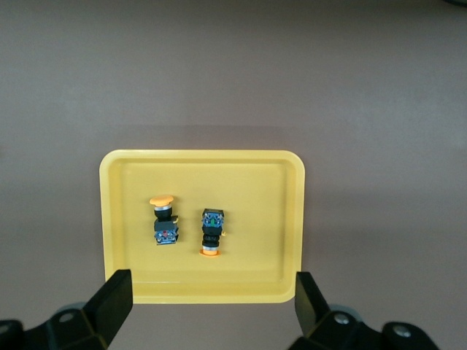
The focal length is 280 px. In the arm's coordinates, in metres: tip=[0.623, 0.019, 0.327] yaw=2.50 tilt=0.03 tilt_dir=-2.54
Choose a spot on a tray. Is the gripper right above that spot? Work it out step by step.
Tray: at (256, 271)
Going straight down, the gripper lands at: (225, 194)
Gap right in the image ≈ 0.053 m
Gap up in the image ≈ -0.143 m
Image right, in the arm's axes = (cos(yaw), sin(yaw)) = (cos(2.50), sin(2.50)) = (-0.801, 0.598)
Image up, in the arm's axes = (-sin(yaw), cos(yaw)) = (-0.598, -0.801)
Move = gap right * image right + gap up * image up = 0.053 * (-0.801, 0.598) + (-0.143) * (-0.598, -0.801) = (0.043, 0.146) m
New position = tip + move = (0.623, 0.019) + (0.043, 0.146) = (0.666, 0.165) m
Distance to move = sqrt(0.043^2 + 0.146^2) = 0.152 m
Lined up (within 0.02 m)? 0.152 >= 0.02, so no
